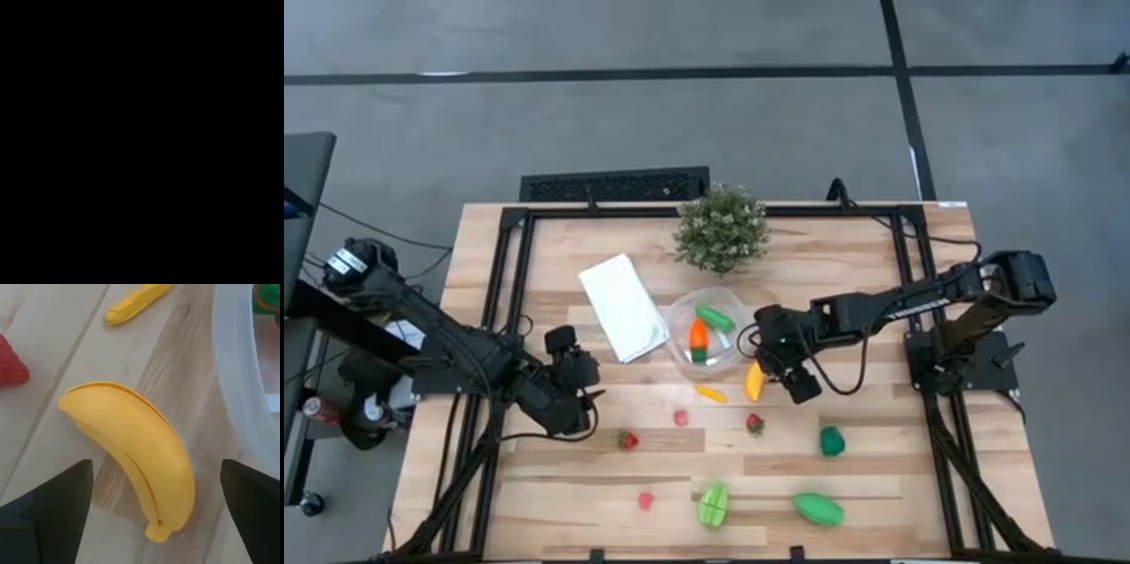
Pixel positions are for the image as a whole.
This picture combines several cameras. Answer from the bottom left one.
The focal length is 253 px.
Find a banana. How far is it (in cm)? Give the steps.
Location: (131, 455)
Edges: (92, 382), (186, 522)
Size in pixels = √((186 - 92)² + (522 - 382)²) = 169 px
Physical size ≈ 8.6 cm
Depth = focal length × physical size / size in pixels = 253 × 8.6 / 169 = 12.9 cm
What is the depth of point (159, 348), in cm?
16.3
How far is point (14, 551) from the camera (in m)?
0.049
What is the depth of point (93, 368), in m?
0.156
